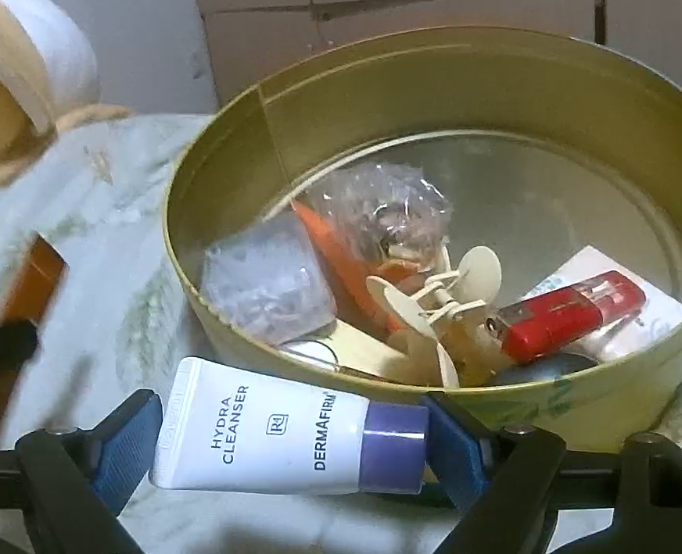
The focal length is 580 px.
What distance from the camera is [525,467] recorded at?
83mm

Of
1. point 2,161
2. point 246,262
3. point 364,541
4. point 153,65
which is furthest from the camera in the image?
point 153,65

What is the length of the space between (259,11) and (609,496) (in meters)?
1.832

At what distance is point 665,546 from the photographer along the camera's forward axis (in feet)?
0.184

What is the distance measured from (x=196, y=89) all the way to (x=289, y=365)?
1.834 meters

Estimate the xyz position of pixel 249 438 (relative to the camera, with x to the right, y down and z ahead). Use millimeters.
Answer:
(-19, 35, 122)

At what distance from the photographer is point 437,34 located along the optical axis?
1.146 ft

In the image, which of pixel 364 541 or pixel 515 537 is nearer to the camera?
pixel 515 537

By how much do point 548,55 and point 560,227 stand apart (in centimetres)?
10.8

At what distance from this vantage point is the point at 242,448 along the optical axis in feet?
0.397

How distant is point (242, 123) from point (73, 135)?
0.919ft

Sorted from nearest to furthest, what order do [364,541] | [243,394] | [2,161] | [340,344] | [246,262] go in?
[243,394], [364,541], [340,344], [246,262], [2,161]

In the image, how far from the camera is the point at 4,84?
455 millimetres

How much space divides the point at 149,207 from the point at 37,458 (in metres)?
0.327

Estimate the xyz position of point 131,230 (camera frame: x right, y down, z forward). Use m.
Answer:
(-0.139, -0.031, 0.369)

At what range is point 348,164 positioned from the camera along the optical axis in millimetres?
389

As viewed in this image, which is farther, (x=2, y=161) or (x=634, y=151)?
(x=2, y=161)

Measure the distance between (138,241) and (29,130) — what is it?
0.278m

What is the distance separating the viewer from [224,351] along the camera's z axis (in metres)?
0.209

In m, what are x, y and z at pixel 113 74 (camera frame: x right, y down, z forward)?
(-0.625, -0.564, 1.463)

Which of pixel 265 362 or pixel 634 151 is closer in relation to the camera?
pixel 265 362

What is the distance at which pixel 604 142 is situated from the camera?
324 millimetres

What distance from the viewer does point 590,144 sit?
0.335 metres
